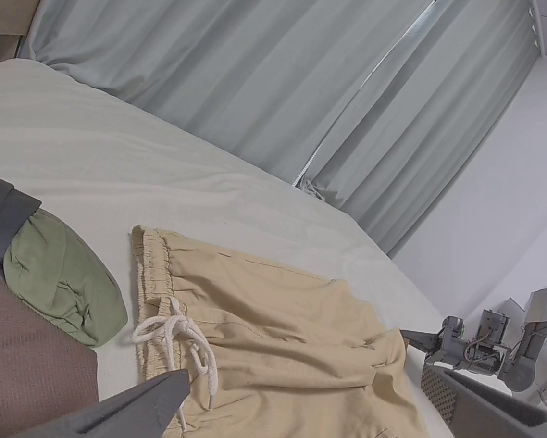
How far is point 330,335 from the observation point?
1.030 feet

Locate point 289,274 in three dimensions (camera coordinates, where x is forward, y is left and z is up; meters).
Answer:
(0.487, -0.030, -0.110)

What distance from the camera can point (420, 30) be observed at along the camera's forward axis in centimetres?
107.7

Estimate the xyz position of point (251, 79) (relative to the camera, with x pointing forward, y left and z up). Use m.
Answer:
(1.038, 0.104, 0.613)

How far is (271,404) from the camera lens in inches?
8.70

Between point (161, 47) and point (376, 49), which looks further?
point (376, 49)

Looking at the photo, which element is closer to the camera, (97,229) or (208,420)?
(208,420)

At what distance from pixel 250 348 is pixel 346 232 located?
1.03m

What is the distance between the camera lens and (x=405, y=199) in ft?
5.90

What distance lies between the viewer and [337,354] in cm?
25.6

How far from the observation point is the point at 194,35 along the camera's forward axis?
0.88 m

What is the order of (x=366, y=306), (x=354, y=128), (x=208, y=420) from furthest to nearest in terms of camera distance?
(x=354, y=128) → (x=366, y=306) → (x=208, y=420)

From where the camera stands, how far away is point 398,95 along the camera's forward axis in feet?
4.11

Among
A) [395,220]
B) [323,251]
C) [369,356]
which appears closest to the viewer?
[369,356]

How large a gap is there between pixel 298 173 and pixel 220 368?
1286 millimetres

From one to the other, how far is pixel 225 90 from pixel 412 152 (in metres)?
1.30

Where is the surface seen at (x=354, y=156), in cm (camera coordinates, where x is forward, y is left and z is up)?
(142.6, -47.3, 38.2)

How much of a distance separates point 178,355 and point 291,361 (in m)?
0.12

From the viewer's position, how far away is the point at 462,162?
181.9 cm

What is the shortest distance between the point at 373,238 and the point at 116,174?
1862 millimetres

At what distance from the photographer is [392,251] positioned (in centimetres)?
217.3

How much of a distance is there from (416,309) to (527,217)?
1782 mm

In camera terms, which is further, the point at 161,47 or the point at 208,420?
the point at 161,47
